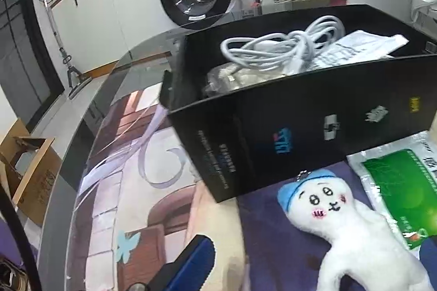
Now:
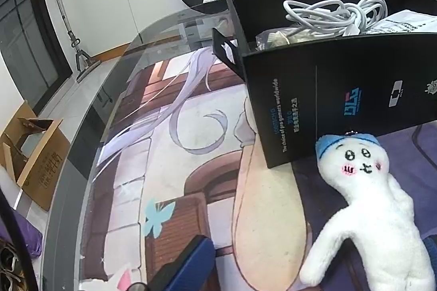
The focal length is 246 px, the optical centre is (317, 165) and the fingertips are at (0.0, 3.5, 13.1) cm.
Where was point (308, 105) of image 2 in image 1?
[239, 148]
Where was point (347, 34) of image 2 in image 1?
[283, 70]
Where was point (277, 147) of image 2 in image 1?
[220, 185]
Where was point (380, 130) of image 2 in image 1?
[323, 162]
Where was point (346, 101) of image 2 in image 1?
[275, 141]
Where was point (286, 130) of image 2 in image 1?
[223, 171]
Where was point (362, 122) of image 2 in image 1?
[299, 157]
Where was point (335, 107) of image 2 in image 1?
[267, 147]
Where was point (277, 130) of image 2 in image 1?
[214, 171]
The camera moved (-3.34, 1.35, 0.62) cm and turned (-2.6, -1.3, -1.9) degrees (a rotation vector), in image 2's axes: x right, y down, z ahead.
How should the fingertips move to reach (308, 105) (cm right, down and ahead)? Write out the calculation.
In image 1: (239, 148)
Lens distortion: small
With the camera's turn undone = (239, 148) rotated by (2.6, 1.3, 1.9) degrees = (246, 134)
Parallax in x = 246 - 308 = -62 px
Pixels from centre = 246 - 317 = -71 px
Depth = (focal length · move right - pixels from centre · move ahead) / parallax = (246 · (-3.34) - (-71) · 0.62) / (-62) = (-821.64 - (-44.02)) / (-62) = -777.62 / (-62) = 12.5 cm
Right of the camera = (x - centre x) · depth / focal length = (308 - 317) · 12.5 / 246 = -0.5 cm
Down from the camera = (y - centre y) · depth / focal length = (105 - 165) · 12.5 / 246 = -3.0 cm
From the fingertips = (right, down, depth) - fingertips = (-0.5, -3.0, 12.5) - (0.0, 3.5, 13.1) = (-0.5, -6.5, -0.6) cm
Between the fingers? no
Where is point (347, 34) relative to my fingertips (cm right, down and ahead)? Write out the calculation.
In image 1: (283, 70)
Lens distortion: too large to triangulate
Depth ≈ 14.4 cm
Right of the camera ≈ 1.9 cm
Down from the camera ≈ -8.7 cm
From the fingertips = (right, down, depth) - fingertips = (1.9, -8.7, 14.4) - (0.0, 3.5, 13.1) = (1.9, -12.2, 1.3) cm
Between the fingers? no
